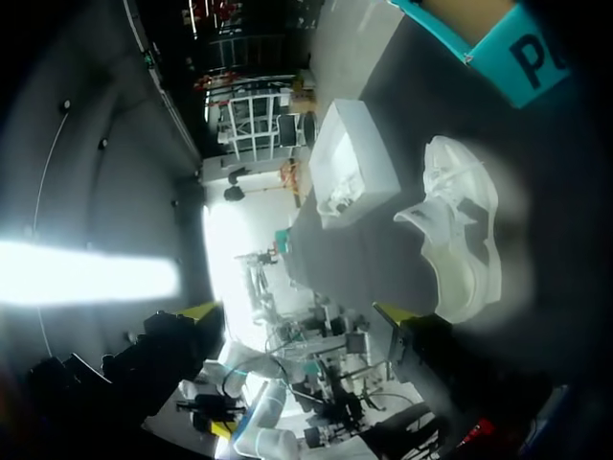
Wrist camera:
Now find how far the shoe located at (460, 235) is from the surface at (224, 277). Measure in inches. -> 193 in
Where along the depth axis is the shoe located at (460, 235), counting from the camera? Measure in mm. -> 195 mm
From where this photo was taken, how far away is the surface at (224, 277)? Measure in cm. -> 452 cm
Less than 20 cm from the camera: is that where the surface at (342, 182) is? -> no
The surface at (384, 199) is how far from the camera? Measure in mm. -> 489 mm
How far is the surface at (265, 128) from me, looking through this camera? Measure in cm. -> 401 cm
